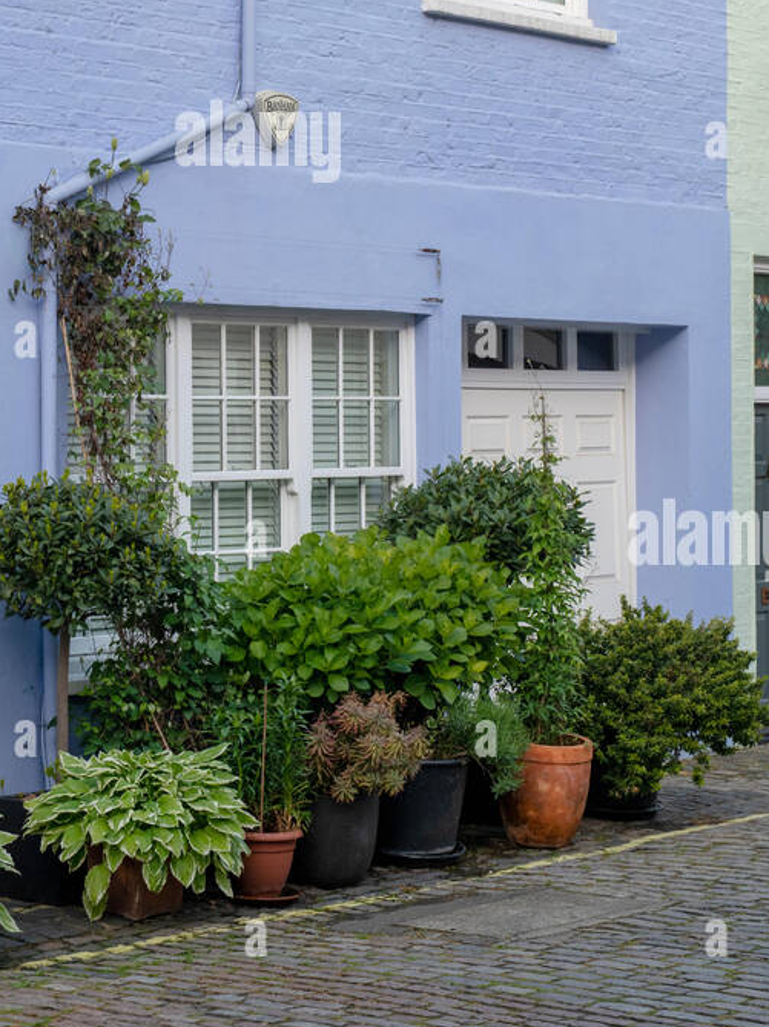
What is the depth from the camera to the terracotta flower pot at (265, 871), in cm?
978.1
